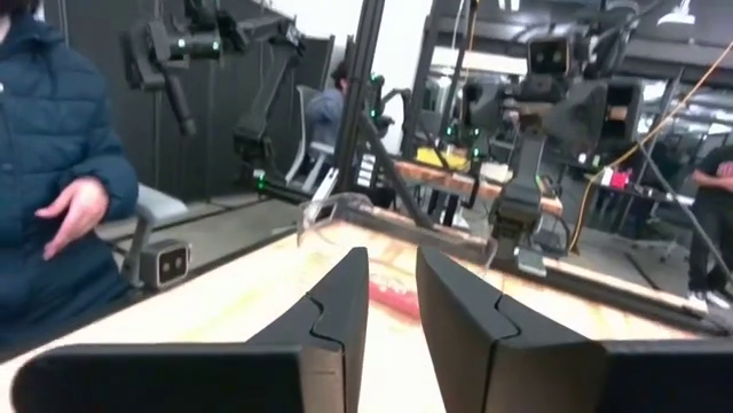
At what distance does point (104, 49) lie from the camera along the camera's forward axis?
2.104m

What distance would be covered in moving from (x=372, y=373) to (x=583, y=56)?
1.293 feet

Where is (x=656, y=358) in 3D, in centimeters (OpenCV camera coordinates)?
(2.7, 1.4, 3.4)

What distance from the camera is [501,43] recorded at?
145.38 inches

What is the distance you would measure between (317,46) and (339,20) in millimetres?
329

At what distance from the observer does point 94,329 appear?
36.0 centimetres

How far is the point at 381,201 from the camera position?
192.8 cm

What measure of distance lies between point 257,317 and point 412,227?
43.4 cm

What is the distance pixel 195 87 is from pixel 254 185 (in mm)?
2356

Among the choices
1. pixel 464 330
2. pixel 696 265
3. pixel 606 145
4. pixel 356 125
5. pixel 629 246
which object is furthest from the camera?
pixel 629 246

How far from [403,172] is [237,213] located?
1.858 m

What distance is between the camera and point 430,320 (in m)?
0.092

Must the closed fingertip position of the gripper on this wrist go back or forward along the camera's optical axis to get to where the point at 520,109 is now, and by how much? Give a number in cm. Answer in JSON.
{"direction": "forward", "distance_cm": 31.2}

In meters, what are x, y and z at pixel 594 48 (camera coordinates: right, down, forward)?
(0.259, -0.176, 0.413)

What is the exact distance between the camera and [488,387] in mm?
63

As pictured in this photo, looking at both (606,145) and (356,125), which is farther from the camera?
(356,125)

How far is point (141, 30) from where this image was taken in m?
0.554

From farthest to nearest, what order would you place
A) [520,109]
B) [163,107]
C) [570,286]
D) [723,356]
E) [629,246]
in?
1. [629,246]
2. [163,107]
3. [570,286]
4. [520,109]
5. [723,356]

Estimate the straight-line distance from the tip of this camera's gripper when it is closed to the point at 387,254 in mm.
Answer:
584

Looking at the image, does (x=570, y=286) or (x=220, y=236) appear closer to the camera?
(x=570, y=286)

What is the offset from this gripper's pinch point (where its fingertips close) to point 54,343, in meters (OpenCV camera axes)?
(-0.289, 0.105, 0.222)

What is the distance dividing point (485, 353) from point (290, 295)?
17.73 inches

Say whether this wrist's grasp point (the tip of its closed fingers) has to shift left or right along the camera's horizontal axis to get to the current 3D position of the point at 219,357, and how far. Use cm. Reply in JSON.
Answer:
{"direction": "left", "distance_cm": 2.4}

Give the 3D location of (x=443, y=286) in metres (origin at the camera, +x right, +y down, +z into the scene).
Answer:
(0.018, 0.018, 0.082)

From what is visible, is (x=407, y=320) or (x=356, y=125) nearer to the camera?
(x=407, y=320)

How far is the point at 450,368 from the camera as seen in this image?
80 mm

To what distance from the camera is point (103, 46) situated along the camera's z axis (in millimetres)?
2089
